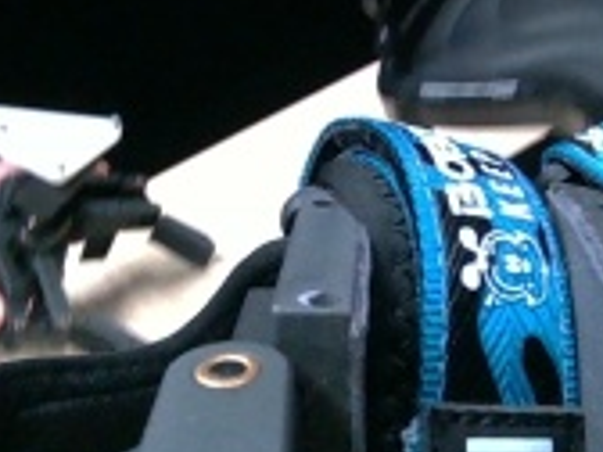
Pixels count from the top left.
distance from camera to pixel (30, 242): 43.7 cm
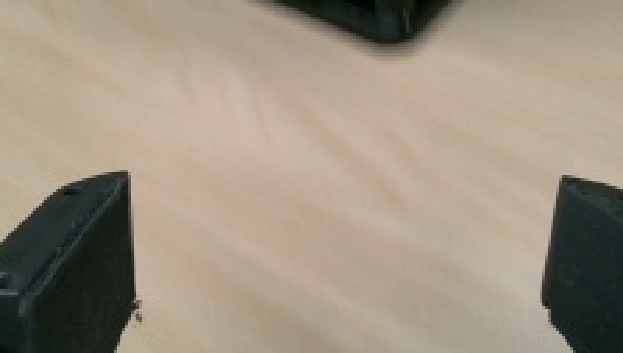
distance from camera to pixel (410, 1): 23.9 cm
